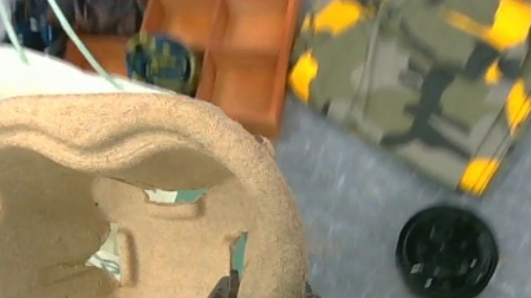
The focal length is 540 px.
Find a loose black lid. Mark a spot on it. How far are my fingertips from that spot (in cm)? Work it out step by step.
Where the fingertips would meet: pixel (267, 289), depth ~ 14.9 cm
Loose black lid: pixel (448, 255), depth ~ 51.1 cm
Forward = object depth - fingertip depth = 51.1 - 14.9 = 36.2 cm
Right of the fingertips ~ 16.6 cm
Down from the fingertips ~ 1.9 cm
Distance = sqrt(forward**2 + right**2 + down**2) = sqrt(36.2**2 + 16.6**2 + 1.9**2) = 39.9 cm
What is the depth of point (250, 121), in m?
0.578
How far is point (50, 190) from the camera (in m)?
0.158
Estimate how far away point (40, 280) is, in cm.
16.2
